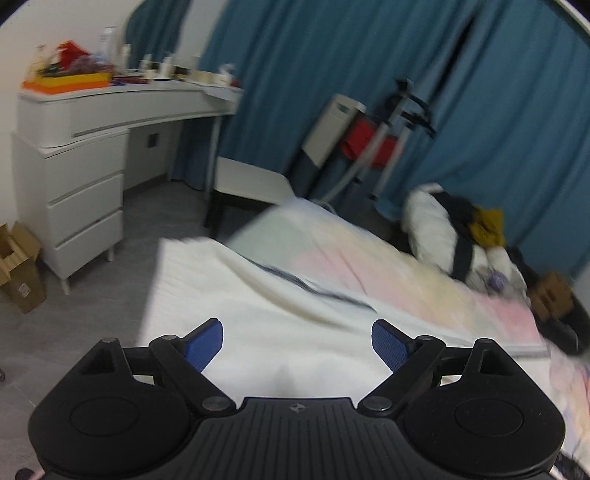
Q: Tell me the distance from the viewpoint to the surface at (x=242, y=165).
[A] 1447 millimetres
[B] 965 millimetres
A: A
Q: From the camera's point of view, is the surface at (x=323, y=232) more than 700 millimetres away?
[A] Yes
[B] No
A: B
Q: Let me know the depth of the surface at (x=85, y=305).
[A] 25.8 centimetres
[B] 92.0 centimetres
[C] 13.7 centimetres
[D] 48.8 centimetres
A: B
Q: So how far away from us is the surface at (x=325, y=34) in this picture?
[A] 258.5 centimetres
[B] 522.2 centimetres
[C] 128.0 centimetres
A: C
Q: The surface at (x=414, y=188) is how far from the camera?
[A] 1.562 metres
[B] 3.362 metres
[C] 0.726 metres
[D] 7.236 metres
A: A
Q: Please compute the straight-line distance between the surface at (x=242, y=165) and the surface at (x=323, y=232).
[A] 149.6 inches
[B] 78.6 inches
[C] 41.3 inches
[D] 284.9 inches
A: C
